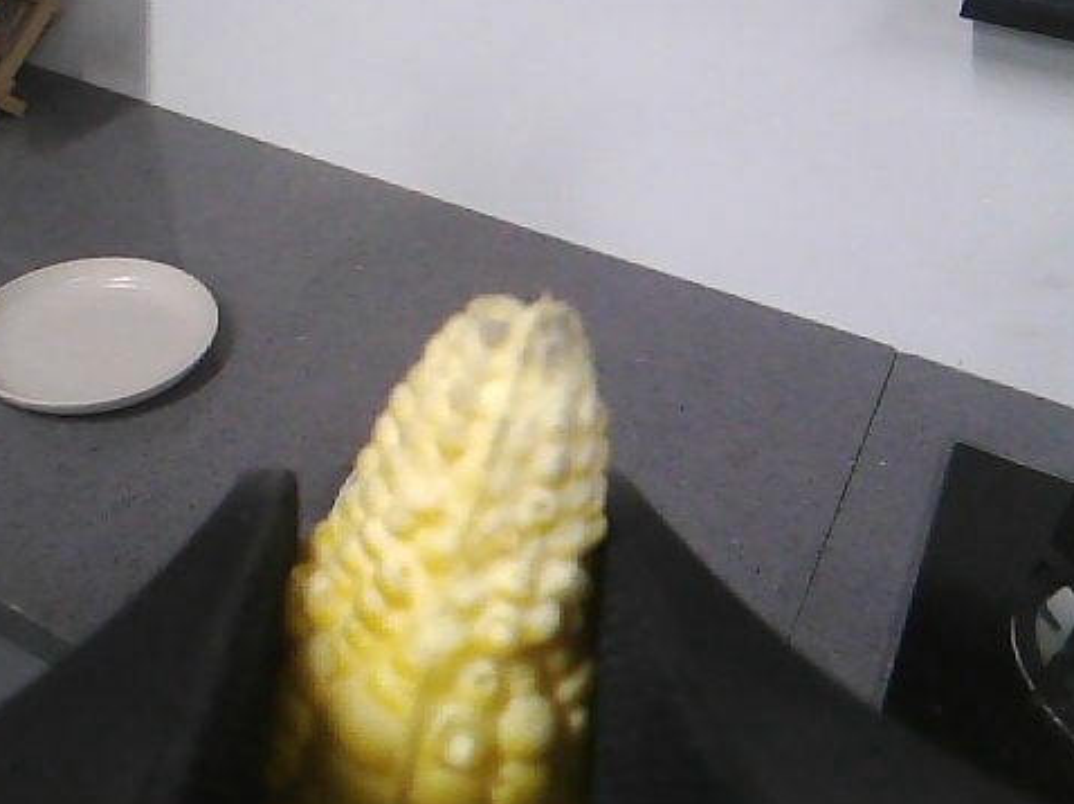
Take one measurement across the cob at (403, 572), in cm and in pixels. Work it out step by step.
Actual span ≈ 2.5 cm
Endpoints: (297, 566), (589, 583)
Span in pixels = √((589 - 297)² + (583 - 566)²) = 292 px
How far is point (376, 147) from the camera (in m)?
1.168
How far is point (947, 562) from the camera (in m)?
0.767
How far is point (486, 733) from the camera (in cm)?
7.1
